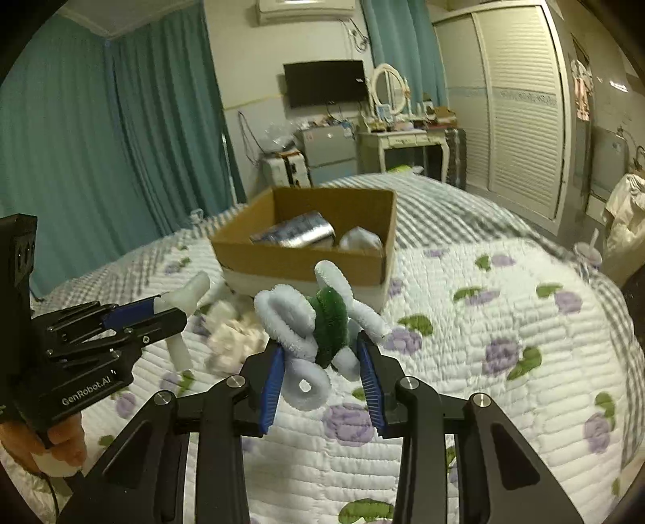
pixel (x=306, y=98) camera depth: 1735 millimeters
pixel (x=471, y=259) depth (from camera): 345 millimeters
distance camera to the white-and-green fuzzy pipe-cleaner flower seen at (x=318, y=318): 108 millimeters
